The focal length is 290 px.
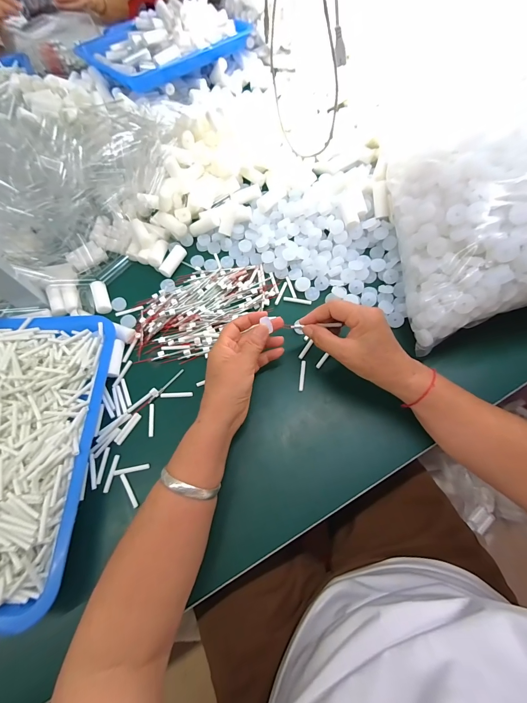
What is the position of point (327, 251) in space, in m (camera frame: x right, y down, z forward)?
(0.096, -0.150, 0.437)

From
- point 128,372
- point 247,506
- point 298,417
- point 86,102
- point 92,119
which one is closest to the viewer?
point 247,506

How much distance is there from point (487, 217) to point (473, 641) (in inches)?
14.84

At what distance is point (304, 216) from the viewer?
45.8 cm

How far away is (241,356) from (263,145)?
419 mm

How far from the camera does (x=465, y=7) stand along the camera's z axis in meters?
0.756

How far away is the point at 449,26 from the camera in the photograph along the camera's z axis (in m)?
0.782

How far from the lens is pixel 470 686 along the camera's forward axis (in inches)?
7.98

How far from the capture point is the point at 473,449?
0.296 m

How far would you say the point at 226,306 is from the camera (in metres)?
0.418

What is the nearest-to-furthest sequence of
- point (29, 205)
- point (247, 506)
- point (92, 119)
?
point (247, 506) < point (29, 205) < point (92, 119)

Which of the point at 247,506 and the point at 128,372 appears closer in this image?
the point at 247,506

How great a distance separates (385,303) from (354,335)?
5.33 inches

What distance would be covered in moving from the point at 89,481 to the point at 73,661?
15.1cm

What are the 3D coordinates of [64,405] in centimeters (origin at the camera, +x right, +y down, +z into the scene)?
(-24.5, 6.7, 35.9)

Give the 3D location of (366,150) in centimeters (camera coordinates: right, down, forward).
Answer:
(17.1, -33.5, 48.6)

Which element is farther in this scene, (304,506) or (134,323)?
(134,323)

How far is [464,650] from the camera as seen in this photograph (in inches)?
8.60

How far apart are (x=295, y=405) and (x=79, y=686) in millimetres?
284

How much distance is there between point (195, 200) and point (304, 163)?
210 millimetres

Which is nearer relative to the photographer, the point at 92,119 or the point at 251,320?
the point at 251,320

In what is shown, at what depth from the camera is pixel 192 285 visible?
0.429 m

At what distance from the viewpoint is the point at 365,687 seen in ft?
0.721
